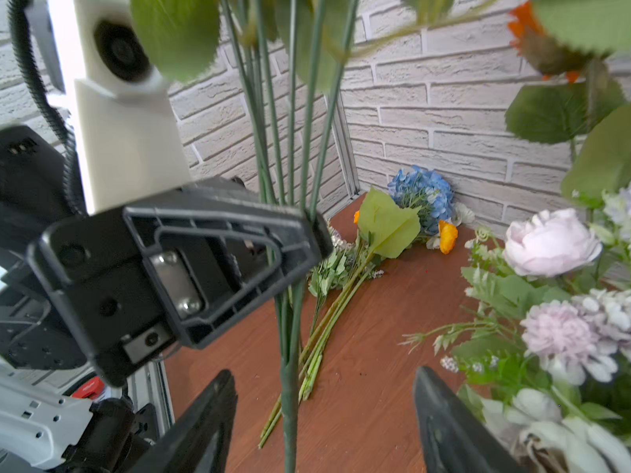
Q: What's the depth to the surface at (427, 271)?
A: 0.568 m
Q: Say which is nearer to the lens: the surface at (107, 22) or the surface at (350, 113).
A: The surface at (107, 22)
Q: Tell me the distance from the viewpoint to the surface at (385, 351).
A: 0.469 m
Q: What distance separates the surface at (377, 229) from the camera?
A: 0.587 m
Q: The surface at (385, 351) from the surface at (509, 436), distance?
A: 0.353 m
